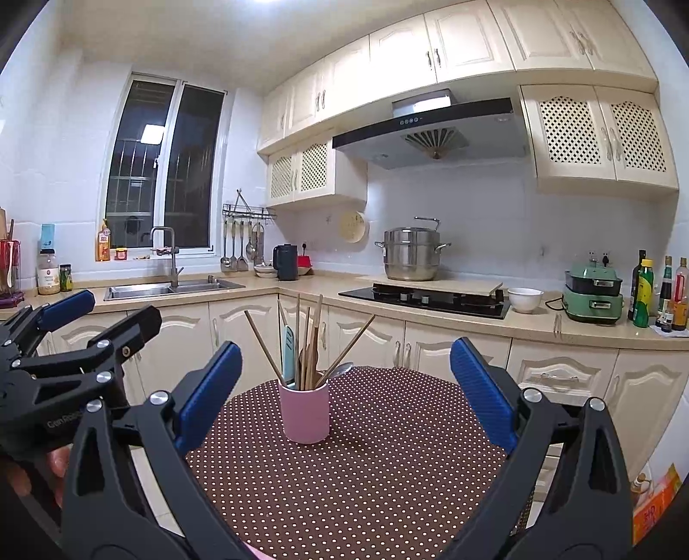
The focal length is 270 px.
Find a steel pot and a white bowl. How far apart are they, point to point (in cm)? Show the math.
Steel pot: at (410, 250), depth ≈ 116.4 cm
White bowl: at (525, 300), depth ≈ 81.1 cm
Gap in the image plane ≈ 41.9 cm
Depth gap = 116.4 - 81.1 = 35.3 cm
Straight-line distance = √(gap in the image plane² + depth gap²) = √(41.9² + 35.3²) = 54.8 cm
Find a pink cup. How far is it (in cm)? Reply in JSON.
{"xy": [305, 409], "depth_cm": 36.1}
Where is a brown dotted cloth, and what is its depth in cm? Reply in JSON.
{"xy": [405, 463], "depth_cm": 31.3}
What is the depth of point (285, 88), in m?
1.625
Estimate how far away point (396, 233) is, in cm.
118.8
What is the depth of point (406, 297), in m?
1.078
